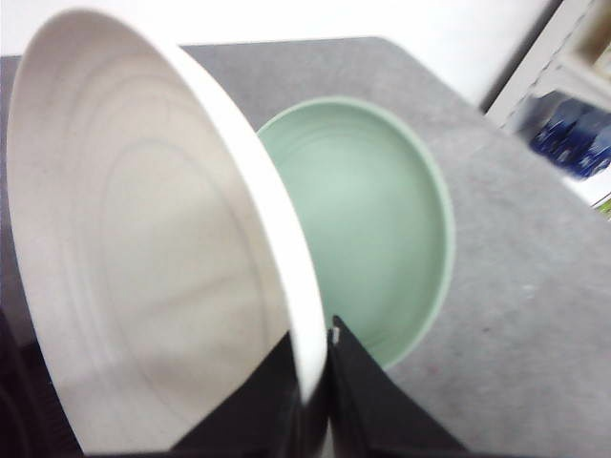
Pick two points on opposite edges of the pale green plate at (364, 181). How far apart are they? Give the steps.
Actual size ~ 17.5 cm
Edges: (329, 98), (417, 339)
Size in pixels = sqrt((417 - 329)**2 + (339 - 98)**2) = 257 px
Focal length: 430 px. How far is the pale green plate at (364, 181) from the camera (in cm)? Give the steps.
Depth = focal length * actual size / size in pixels = 430 * 17.5 / 257 = 29.3 cm
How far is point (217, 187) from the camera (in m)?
0.14
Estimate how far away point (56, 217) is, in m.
0.22
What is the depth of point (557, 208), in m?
0.67
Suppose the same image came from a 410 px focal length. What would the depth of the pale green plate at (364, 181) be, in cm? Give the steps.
Depth = focal length * actual size / size in pixels = 410 * 17.5 / 257 = 27.9 cm
